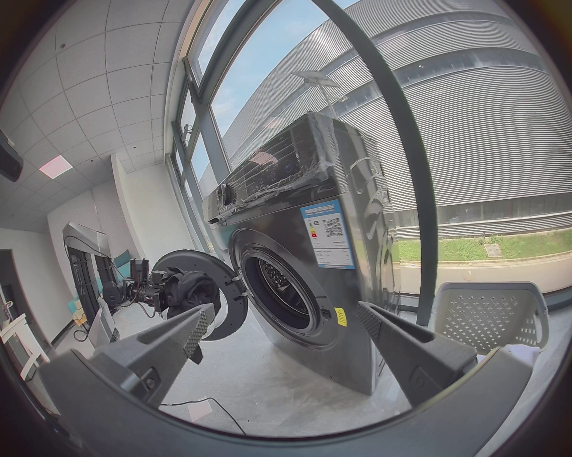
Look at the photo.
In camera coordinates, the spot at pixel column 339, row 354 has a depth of 340 mm.
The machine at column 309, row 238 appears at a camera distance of 260 mm.
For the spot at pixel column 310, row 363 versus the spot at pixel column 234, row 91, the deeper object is the spot at pixel column 234, row 91.
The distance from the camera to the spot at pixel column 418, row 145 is 346 mm.
